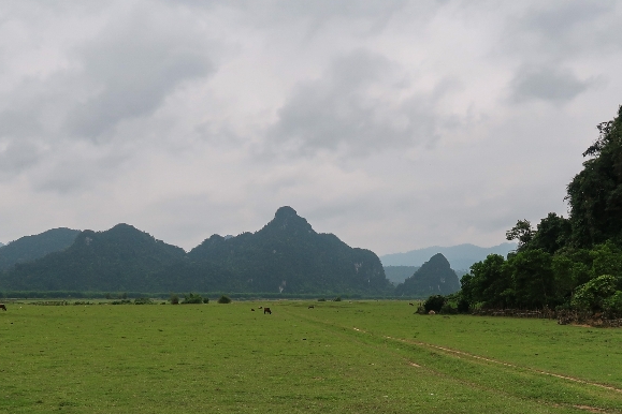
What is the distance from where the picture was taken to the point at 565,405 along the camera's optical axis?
10.8 meters

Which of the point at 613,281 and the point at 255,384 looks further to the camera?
the point at 613,281

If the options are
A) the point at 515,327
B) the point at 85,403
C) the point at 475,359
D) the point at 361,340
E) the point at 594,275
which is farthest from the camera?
the point at 594,275

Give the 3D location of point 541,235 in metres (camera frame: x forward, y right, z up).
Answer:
(67.55, 32.84, -4.05)

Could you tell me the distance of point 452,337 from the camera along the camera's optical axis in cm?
2784

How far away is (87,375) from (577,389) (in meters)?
14.1

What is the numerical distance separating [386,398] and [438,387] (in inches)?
84.3

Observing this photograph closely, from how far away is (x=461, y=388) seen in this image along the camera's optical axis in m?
13.0

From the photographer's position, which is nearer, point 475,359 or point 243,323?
point 475,359

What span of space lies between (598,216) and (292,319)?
1554 inches

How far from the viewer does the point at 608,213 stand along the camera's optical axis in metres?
56.5

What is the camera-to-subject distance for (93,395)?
13.0m

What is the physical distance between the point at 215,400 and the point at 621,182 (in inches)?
2361

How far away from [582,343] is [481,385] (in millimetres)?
12165

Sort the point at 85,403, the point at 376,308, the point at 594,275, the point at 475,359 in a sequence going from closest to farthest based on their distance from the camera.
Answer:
1. the point at 85,403
2. the point at 475,359
3. the point at 594,275
4. the point at 376,308

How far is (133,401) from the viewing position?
12117mm

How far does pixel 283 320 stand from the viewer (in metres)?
45.5

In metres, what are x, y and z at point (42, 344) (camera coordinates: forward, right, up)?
(24.46, -12.14, -6.44)

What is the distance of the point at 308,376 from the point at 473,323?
2826 cm

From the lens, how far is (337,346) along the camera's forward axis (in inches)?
929

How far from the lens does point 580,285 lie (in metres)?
40.6

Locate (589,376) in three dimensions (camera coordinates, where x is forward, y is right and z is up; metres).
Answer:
(13.85, 8.37, -5.12)

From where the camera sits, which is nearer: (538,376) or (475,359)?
(538,376)
